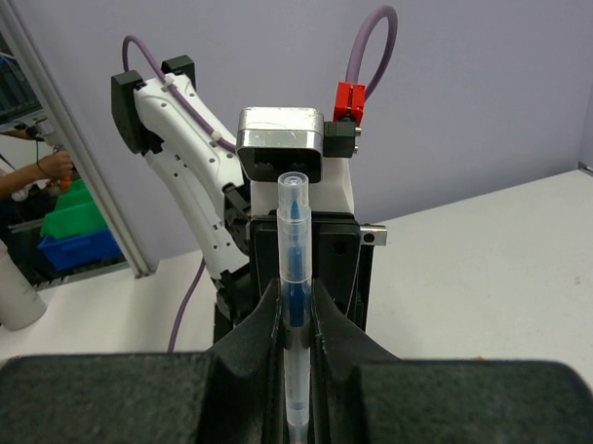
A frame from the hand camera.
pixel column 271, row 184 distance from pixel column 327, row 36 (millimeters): 570
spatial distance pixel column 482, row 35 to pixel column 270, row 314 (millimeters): 811
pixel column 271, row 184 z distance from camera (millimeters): 216
